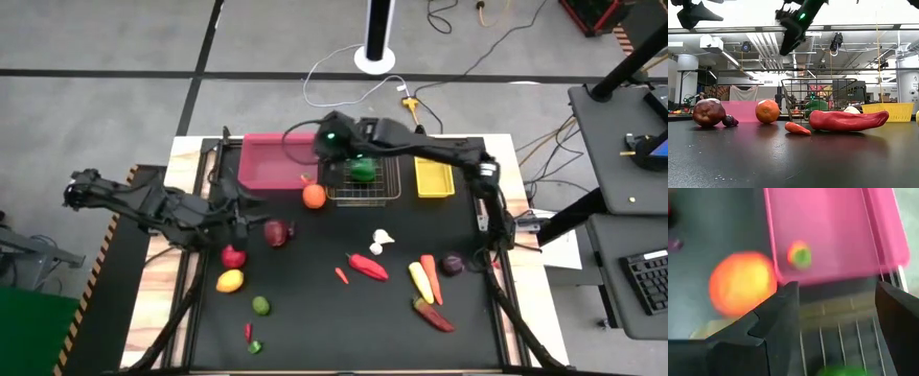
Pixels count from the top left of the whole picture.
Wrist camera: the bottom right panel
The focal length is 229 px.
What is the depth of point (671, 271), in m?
0.280
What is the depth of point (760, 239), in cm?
32.5
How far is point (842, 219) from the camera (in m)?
0.372
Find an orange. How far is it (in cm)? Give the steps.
Pixel: (742, 282)
Edge pixels: (712, 302), (770, 261)
Size in the image = sqrt((770 - 712)^2 + (302 - 261)^2) = 71 px
Real size: about 7.7 cm
Depth = focal length * real size / size in the image = 229 * 7.7 / 71 = 24.8 cm
